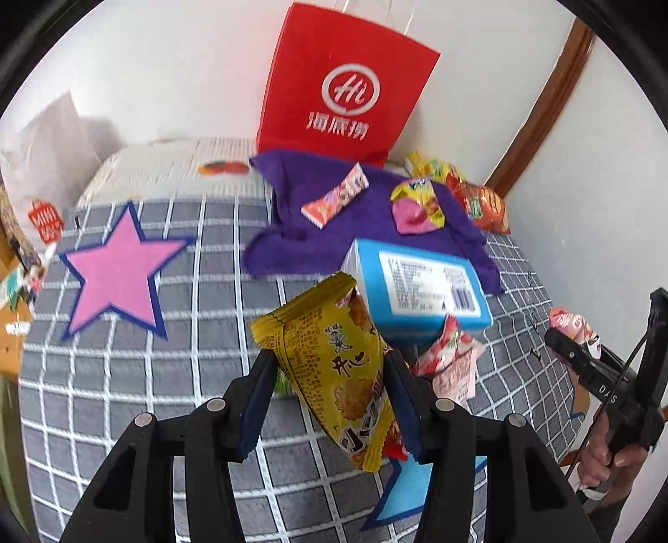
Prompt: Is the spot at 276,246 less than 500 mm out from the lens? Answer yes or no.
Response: yes

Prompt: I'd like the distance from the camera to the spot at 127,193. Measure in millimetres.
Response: 255 mm

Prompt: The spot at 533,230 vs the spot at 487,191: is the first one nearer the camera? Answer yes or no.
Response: no

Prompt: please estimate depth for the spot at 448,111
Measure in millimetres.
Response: 438 mm

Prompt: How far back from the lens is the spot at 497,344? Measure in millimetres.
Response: 296 mm

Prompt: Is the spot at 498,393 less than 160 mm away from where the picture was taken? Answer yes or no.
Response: no

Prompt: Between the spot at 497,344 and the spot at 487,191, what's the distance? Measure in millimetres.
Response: 350 mm

